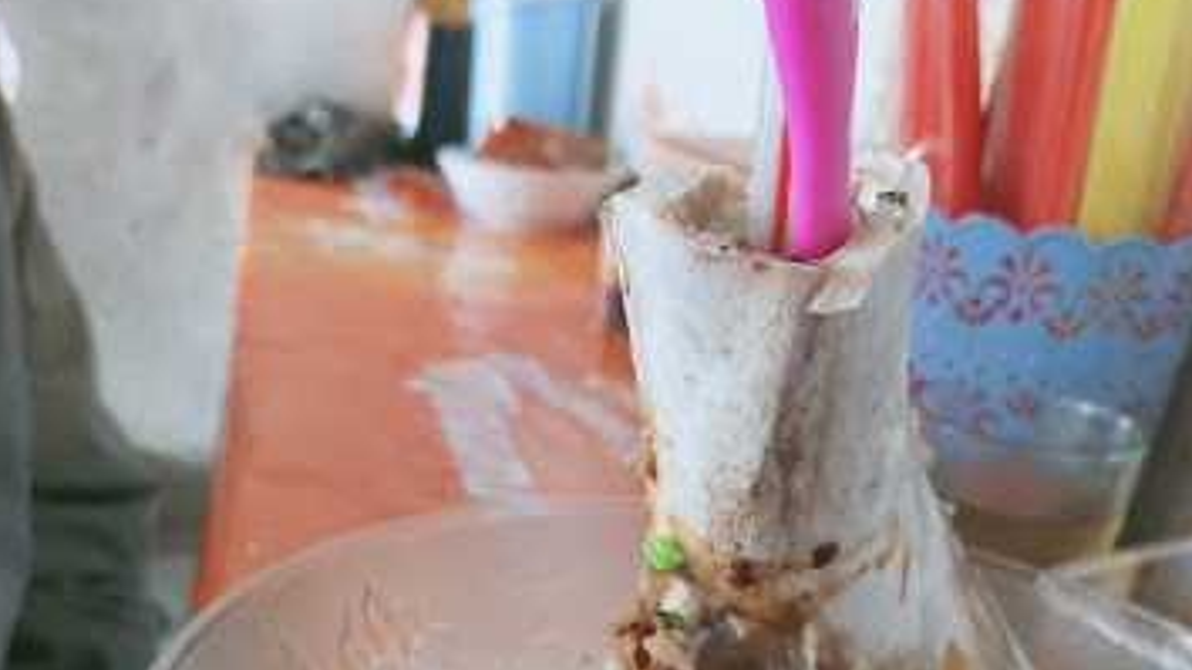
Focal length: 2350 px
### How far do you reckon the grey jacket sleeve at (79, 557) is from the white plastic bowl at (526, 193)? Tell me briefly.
Best guess: 386 mm.

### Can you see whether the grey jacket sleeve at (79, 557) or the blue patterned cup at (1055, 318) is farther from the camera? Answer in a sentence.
The grey jacket sleeve is more distant.

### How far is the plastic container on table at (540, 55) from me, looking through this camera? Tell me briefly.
Looks like 1439 mm.

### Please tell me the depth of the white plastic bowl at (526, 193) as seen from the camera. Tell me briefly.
Around 1325 mm.

